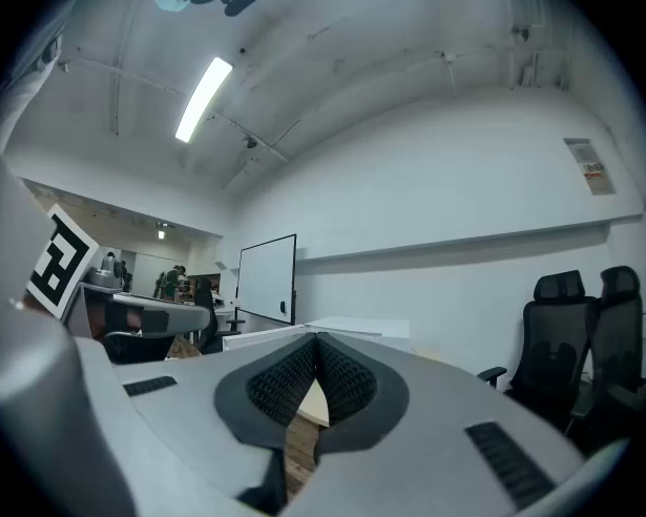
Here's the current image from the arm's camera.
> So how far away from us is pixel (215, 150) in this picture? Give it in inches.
77.0
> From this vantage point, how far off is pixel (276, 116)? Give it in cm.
148.8
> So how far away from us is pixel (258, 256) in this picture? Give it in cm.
189.4
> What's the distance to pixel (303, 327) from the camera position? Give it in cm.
64.8
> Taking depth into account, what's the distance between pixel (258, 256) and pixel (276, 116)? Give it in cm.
175.5
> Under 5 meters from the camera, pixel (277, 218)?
yes
